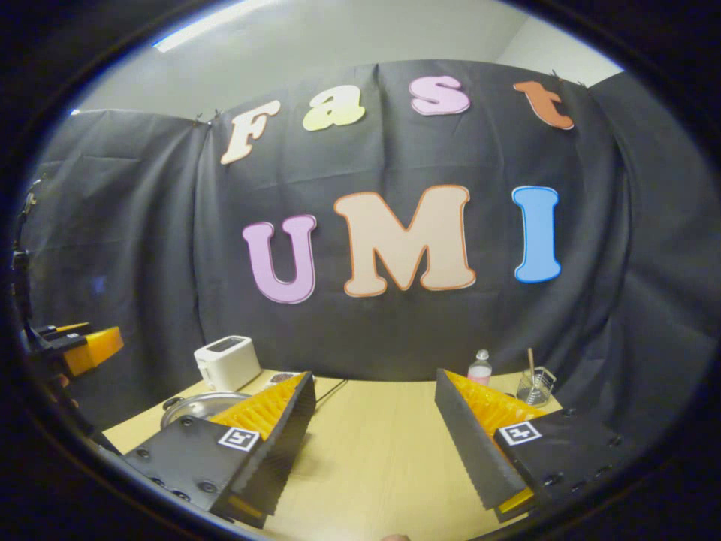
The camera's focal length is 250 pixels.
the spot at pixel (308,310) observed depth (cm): 75.3
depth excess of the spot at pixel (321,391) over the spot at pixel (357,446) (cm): 25.9
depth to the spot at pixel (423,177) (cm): 65.3
